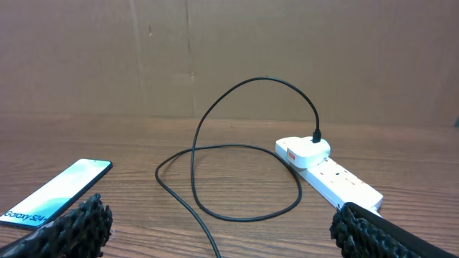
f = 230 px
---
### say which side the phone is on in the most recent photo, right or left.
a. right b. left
b

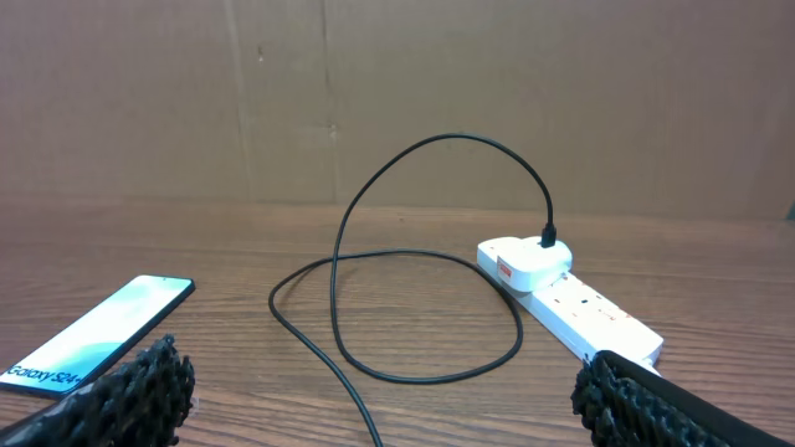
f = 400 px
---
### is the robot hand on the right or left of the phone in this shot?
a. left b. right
b

